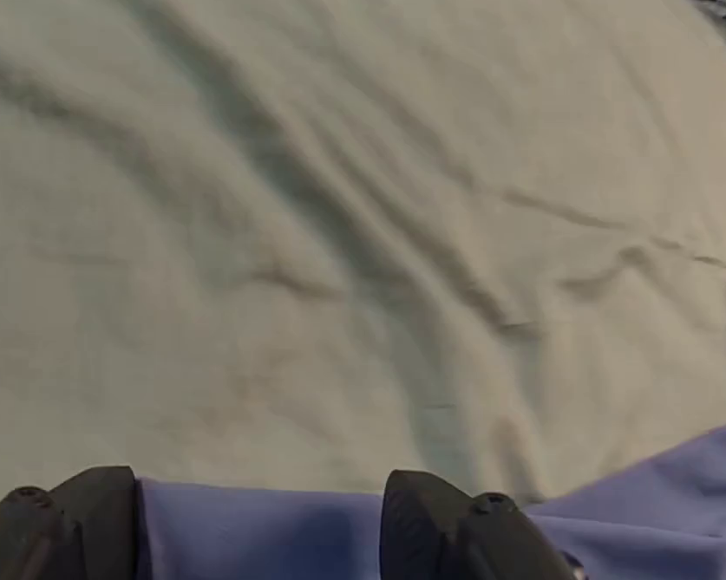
the spot at pixel column 66, row 79 camera depth = 0.17 m
depth reading for the spot at pixel column 611, row 563 = 0.15 m
the spot at pixel column 280, row 318 depth (from camera) = 0.15 m
